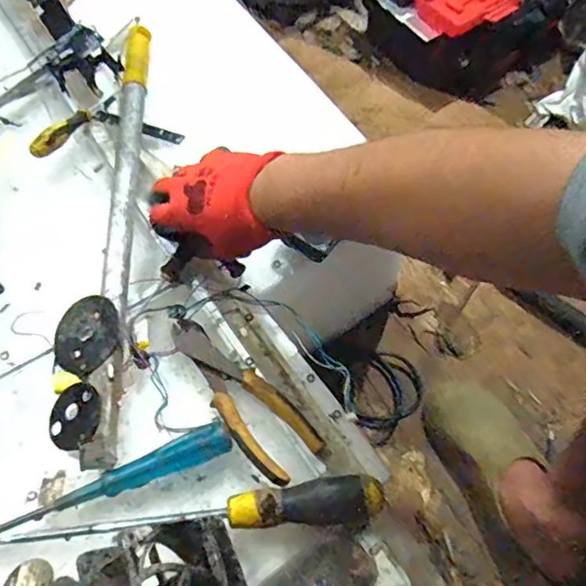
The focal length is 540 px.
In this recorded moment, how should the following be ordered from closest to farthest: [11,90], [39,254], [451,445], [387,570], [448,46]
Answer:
[387,570] < [39,254] < [11,90] < [451,445] < [448,46]

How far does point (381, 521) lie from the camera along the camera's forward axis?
434 millimetres

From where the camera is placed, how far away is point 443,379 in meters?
0.810

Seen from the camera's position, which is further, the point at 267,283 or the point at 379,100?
the point at 379,100

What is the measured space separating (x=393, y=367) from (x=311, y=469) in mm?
375

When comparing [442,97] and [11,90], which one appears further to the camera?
[442,97]

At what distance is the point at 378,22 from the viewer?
1.103m

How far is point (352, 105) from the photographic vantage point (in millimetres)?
1087

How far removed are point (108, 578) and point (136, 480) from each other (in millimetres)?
119

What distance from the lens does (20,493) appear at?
434mm

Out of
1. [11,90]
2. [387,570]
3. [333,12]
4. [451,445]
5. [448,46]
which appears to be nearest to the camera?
[387,570]

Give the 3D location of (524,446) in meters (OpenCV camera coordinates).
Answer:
(0.303, 0.201, 0.704)

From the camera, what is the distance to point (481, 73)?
3.474 feet

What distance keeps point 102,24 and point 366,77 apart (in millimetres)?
572

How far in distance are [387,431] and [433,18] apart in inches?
29.15

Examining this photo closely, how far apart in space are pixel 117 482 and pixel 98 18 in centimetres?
62.1

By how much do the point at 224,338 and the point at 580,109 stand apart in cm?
89.9

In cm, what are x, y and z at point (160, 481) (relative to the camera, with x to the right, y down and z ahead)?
(-10.8, 15.5, 43.9)

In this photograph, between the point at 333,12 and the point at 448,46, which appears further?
the point at 333,12

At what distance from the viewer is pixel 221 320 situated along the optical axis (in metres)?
0.516

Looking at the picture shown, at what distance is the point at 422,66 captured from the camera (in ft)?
3.538

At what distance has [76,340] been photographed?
1.594ft

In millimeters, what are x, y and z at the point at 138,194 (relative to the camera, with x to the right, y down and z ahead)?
(-165, -105, 577)
